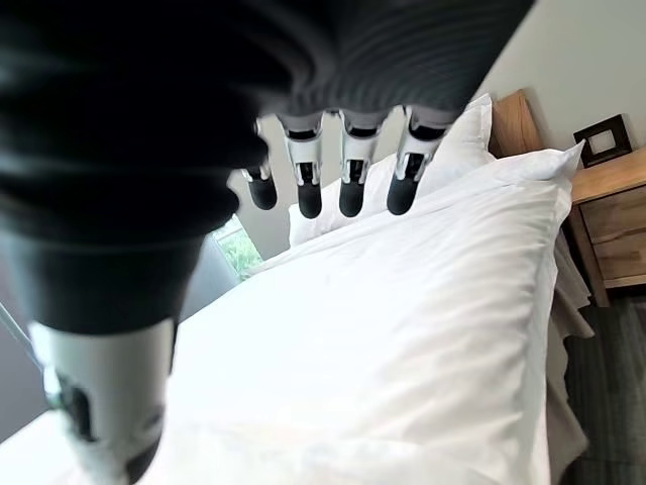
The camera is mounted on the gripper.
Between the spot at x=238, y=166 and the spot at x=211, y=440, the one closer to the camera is the spot at x=238, y=166.
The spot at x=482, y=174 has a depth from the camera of 82.1 cm.
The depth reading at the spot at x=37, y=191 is 5.1 cm.
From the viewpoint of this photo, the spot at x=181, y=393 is 56.5 cm away.
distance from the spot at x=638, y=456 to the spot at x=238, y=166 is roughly 89.5 cm
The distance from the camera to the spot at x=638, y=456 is 57.3 cm.
